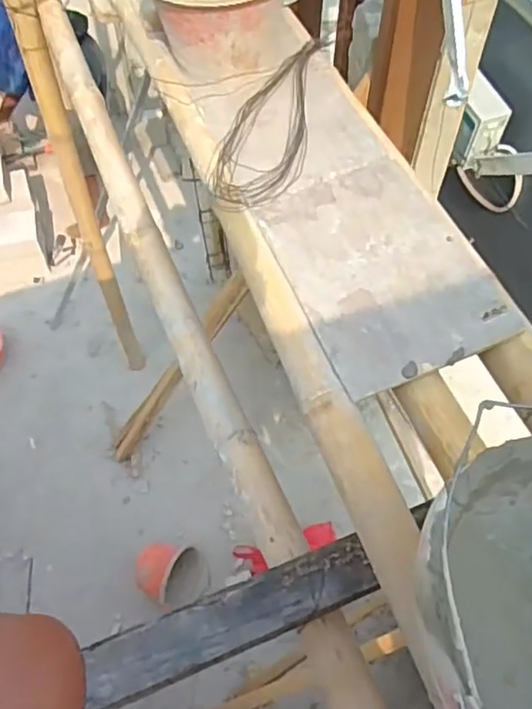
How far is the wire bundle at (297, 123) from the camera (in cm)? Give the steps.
Endpoints: (306, 42), (257, 207)
True size ≈ 25.3 cm
Size in pixels = √((306 - 257)² + (207 - 42)²) = 172 px
Focal length ≈ 610 px
Distance = focal length · true size / size in pixels = 610 · 25.3 / 172 = 89.7 cm
